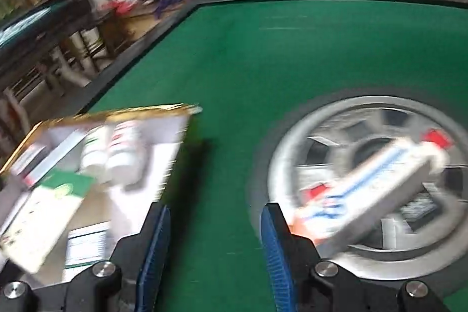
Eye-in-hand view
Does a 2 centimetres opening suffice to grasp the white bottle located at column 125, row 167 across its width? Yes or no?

No

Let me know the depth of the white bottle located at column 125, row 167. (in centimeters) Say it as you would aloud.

Twenty-seven centimetres

